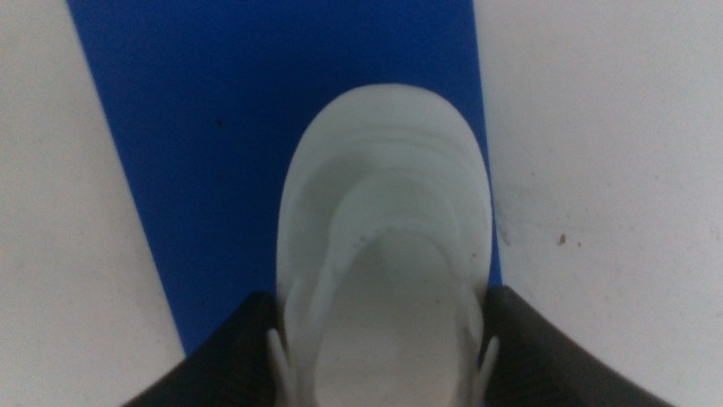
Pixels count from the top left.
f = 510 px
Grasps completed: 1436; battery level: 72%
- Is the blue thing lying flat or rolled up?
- Lying flat
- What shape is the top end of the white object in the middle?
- It is smoothly rounded, like an arch.
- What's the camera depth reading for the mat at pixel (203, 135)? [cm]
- 14.6 centimetres
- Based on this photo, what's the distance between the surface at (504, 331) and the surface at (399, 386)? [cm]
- 3.4 centimetres
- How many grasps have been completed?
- 1436 grasps have been completed.
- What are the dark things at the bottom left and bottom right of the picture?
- Gripper fingers
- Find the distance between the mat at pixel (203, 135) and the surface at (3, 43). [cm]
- 5.9 centimetres
